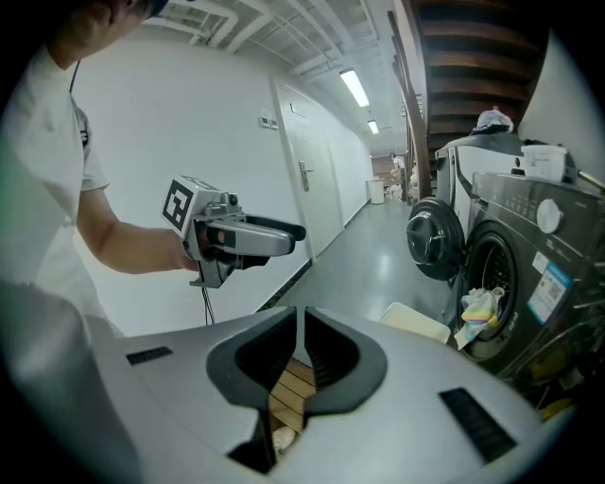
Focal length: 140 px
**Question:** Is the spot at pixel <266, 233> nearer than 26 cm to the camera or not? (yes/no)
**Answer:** yes

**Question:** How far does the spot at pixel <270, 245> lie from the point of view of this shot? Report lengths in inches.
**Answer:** about 5.9 in

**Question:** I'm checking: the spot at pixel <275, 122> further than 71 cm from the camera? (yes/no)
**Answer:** yes

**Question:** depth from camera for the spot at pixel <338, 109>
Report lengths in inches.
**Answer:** about 101.8 in

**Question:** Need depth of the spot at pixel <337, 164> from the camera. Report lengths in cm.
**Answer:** about 231.2 cm

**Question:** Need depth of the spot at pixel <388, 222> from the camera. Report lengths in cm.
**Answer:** about 243.1 cm

